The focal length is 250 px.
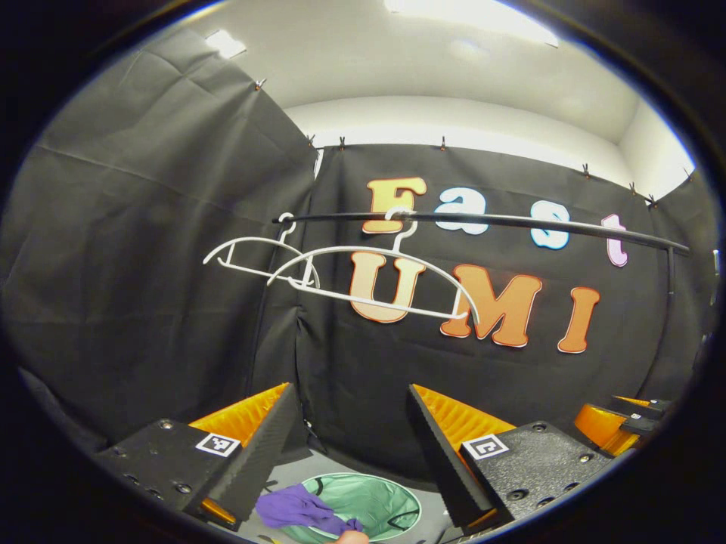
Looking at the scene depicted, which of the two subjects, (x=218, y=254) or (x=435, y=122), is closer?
(x=218, y=254)

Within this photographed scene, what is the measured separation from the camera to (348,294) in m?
1.108

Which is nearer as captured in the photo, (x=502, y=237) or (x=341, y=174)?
(x=502, y=237)

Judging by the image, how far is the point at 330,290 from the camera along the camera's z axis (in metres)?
1.146

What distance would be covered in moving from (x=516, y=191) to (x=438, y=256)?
507 millimetres

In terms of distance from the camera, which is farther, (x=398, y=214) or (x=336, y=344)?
(x=336, y=344)

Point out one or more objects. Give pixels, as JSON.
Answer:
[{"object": "green laundry hamper", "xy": [368, 500]}, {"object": "purple garment", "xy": [296, 507]}, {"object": "black rail", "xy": [515, 222]}]

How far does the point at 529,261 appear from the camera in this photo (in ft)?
2.545

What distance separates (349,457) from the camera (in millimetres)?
890

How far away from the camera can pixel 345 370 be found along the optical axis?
100.5cm

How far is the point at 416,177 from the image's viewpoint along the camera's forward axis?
1.050m

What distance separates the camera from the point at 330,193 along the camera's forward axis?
1243 mm

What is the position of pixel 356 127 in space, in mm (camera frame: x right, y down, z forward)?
(-52, -1600, 1963)

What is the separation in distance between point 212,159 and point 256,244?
17.18 inches

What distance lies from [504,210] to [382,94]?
2.144 metres

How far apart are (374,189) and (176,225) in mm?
886

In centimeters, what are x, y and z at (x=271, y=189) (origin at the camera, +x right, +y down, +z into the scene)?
(-40.0, -41.7, 95.9)

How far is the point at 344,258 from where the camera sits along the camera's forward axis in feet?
3.763
